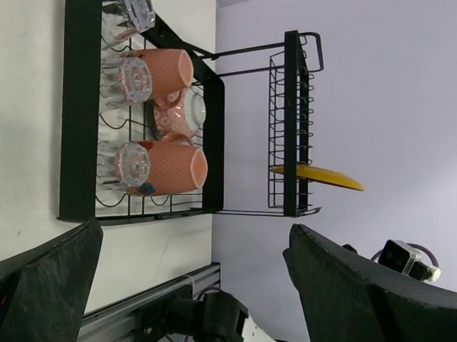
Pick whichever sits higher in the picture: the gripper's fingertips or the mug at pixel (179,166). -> The mug at pixel (179,166)
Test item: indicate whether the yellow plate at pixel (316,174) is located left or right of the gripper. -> Right
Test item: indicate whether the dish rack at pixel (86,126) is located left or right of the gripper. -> Left
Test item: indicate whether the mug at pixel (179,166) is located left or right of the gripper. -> Left
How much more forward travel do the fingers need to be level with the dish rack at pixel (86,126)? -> ~187 millimeters
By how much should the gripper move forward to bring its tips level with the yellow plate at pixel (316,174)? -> ~241 millimeters
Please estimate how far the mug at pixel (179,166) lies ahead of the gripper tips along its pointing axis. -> ~209 millimeters
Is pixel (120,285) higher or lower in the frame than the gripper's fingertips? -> Lower
